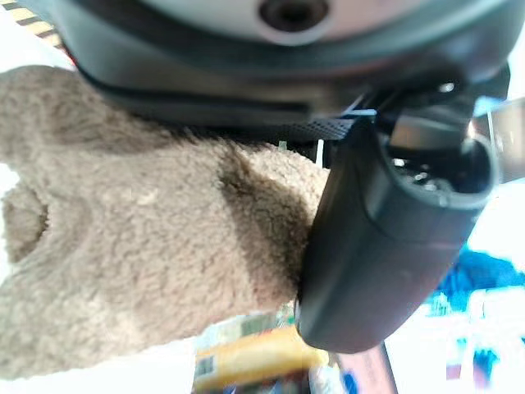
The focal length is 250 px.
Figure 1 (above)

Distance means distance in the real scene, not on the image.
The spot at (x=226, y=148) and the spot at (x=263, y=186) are 1.6 cm apart.
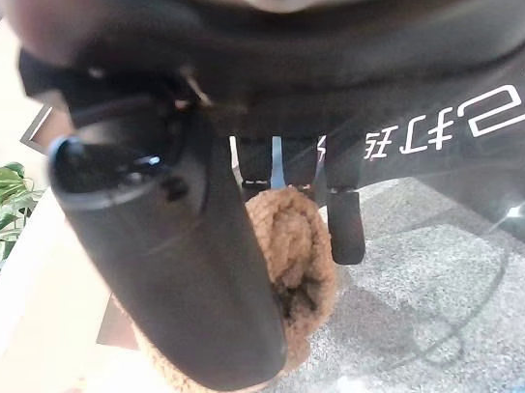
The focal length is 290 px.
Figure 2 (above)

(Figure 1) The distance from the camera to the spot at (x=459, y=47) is 4.2 cm.
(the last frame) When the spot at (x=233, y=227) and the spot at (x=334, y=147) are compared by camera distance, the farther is the spot at (x=334, y=147).
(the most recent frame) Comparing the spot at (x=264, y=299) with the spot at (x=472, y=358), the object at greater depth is the spot at (x=472, y=358).
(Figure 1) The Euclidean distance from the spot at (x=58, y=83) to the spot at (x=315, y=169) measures 7.8 cm.
